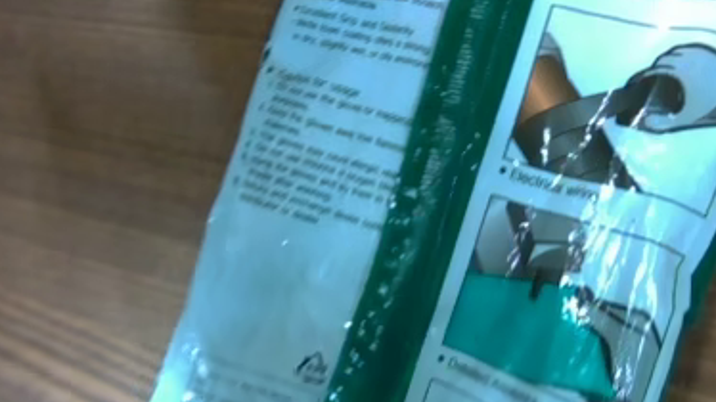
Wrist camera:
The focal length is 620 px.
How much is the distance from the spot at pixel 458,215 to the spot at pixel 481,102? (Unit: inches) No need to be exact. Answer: Straight line: 1 inch.
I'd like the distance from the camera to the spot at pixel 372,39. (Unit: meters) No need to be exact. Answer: The spot at pixel 372,39 sits about 0.17 meters away.
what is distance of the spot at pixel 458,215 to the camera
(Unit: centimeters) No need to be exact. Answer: 15 centimeters, roughly.
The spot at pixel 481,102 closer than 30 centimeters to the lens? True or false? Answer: True
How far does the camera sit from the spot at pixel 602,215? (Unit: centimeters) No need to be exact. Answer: Roughly 13 centimeters from the viewpoint.
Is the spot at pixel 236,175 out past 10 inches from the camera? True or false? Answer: False
